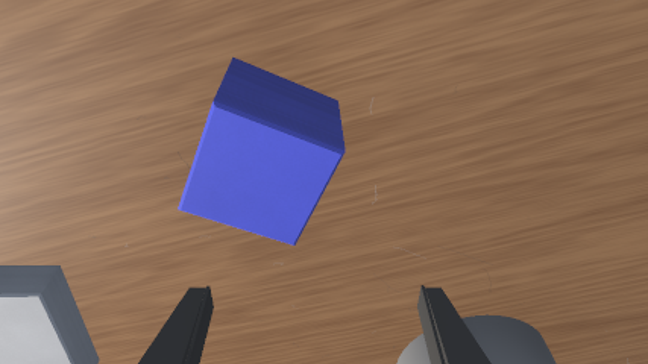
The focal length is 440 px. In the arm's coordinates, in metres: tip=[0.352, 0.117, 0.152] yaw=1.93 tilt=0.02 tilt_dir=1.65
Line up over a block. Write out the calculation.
Block: pixel (31, 326)
Spot straight below the gripper: (313, 162)
Error right in the image ≈ -0.146 m
Error up in the image ≈ -0.084 m
Image right, in the arm's axes = (cos(yaw), sin(yaw)) = (cos(1.93), sin(1.93)) = (-0.352, 0.936)
Image up, in the arm's axes = (-sin(yaw), cos(yaw)) = (-0.936, -0.352)
Move = error right × image right + error up × image up = -0.146 × (-0.352, 0.936) + (-0.084) × (-0.936, -0.352) = (0.130, -0.107) m
New position = tip + move = (0.352, 0.117) + (0.130, -0.107) = (0.482, 0.010) m
Distance to move = √(0.130² + (-0.107)²) = 0.168 m
Lined up to begin with (within 0.02 m)? 0.168 ≥ 0.02, so no
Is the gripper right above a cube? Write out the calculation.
Cube: pixel (264, 154)
Spot straight below the gripper: (313, 162)
Error right in the image ≈ -0.017 m
Error up in the image ≈ 0.031 m
Image right, in the arm's axes = (cos(yaw), sin(yaw)) = (cos(1.93), sin(1.93)) = (-0.352, 0.936)
Image up, in the arm's axes = (-sin(yaw), cos(yaw)) = (-0.936, -0.352)
Move = error right × image right + error up × image up = -0.017 × (-0.352, 0.936) + 0.031 × (-0.936, -0.352) = (-0.023, -0.027) m
New position = tip + move = (0.352, 0.117) + (-0.023, -0.027) = (0.329, 0.090) m
Distance to move = √((-0.023)² + (-0.027)²) = 0.035 m
Lined up (within 0.02 m)? 0.035 ≥ 0.02, so no
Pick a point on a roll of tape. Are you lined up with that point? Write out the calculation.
Roll of tape: pixel (512, 360)
Spot straight below the gripper: (313, 162)
Error right in the image ≈ 0.109 m
Error up in the image ≈ -0.109 m
Image right, in the arm's axes = (cos(yaw), sin(yaw)) = (cos(1.93), sin(1.93)) = (-0.352, 0.936)
Image up, in the arm's axes = (-sin(yaw), cos(yaw)) = (-0.936, -0.352)
Move = error right × image right + error up × image up = 0.109 × (-0.352, 0.936) + (-0.109) × (-0.936, -0.352) = (0.064, 0.140) m
New position = tip + move = (0.352, 0.117) + (0.064, 0.140) = (0.416, 0.257) m
Distance to move = √(0.064² + 0.140²) = 0.154 m
Lined up (within 0.02 m)? 0.154 ≥ 0.02, so no
